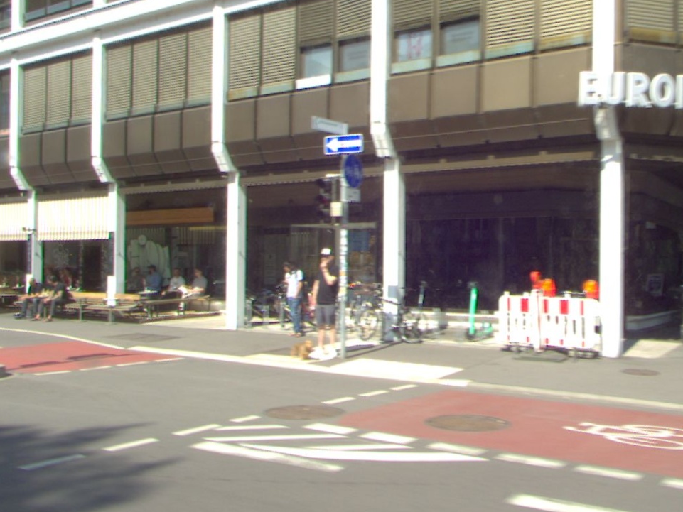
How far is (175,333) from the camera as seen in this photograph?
16862 mm

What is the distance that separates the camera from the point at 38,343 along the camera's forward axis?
15.0m

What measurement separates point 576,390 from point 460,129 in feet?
19.5

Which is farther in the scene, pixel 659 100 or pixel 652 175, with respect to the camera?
pixel 652 175

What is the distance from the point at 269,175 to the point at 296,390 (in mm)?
8369

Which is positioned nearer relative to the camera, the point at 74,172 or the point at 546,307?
the point at 546,307

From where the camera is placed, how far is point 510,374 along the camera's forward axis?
10.3m

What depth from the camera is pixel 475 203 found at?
16.4m

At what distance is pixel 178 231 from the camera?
26988 mm

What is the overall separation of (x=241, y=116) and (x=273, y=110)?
96cm

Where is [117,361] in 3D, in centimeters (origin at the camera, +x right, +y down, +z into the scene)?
(-370, 170, 1239)

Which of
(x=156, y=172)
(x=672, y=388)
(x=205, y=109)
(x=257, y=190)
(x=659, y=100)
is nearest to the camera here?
(x=672, y=388)

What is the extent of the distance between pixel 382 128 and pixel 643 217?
6.47 metres

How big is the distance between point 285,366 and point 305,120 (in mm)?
5823

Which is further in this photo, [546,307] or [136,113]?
[136,113]

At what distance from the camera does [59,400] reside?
8.59 metres

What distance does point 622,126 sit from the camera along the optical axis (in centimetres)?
1149

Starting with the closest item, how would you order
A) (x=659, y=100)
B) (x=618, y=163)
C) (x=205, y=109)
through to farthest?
(x=659, y=100) → (x=618, y=163) → (x=205, y=109)

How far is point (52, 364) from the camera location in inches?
474

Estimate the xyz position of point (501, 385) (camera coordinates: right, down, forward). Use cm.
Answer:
(222, 174, 947)

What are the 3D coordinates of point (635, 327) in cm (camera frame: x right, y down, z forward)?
(685, 160, 1554)

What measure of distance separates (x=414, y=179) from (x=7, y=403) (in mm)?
10923

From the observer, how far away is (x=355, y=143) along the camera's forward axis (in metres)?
12.3
